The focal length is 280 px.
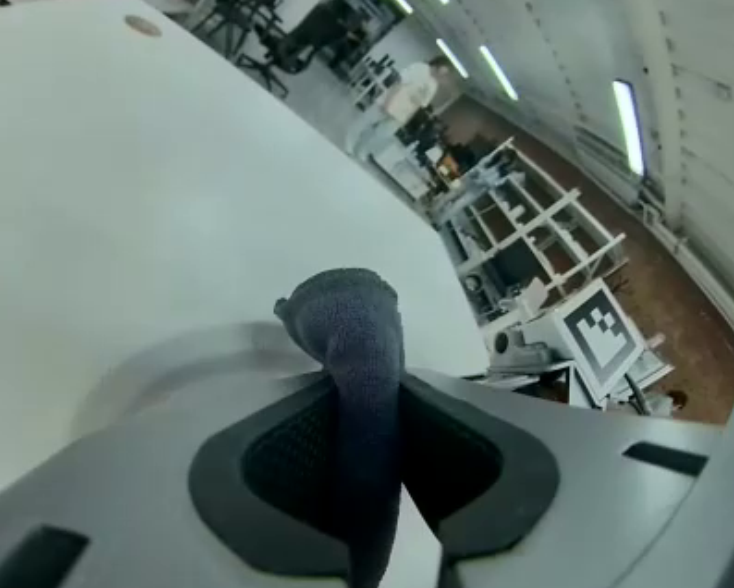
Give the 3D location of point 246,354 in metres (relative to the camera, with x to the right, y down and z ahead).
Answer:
(-0.080, 0.043, 0.183)

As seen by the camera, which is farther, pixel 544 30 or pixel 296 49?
pixel 544 30

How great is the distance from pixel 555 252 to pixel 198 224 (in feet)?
15.269

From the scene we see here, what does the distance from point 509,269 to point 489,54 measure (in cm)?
391.2

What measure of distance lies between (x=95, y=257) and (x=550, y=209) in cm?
478.7

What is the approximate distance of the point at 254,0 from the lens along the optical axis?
1665mm

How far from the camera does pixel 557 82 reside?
10.112 feet

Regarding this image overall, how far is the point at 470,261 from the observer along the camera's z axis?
393.8 cm

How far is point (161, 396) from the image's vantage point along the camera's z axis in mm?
130

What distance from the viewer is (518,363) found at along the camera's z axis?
0.203 metres

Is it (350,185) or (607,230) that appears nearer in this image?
(350,185)

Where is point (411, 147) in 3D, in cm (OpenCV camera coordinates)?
(66.9, -211.0, 366.8)

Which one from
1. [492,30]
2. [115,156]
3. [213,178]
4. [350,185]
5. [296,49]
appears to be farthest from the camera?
[492,30]

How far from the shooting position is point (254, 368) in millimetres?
182

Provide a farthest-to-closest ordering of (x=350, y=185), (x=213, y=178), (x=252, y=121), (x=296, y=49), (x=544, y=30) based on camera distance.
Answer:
(x=544, y=30) > (x=296, y=49) > (x=350, y=185) > (x=252, y=121) > (x=213, y=178)

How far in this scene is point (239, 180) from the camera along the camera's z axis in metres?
0.243

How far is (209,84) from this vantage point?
26.1cm

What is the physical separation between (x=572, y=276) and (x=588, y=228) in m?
0.804

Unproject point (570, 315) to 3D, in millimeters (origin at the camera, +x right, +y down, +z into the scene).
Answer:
(139, 20, 174)

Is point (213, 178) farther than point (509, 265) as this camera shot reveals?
No

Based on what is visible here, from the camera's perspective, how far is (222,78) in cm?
28.5

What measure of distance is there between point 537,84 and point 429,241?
545.7 centimetres

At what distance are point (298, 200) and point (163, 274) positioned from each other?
0.186 meters
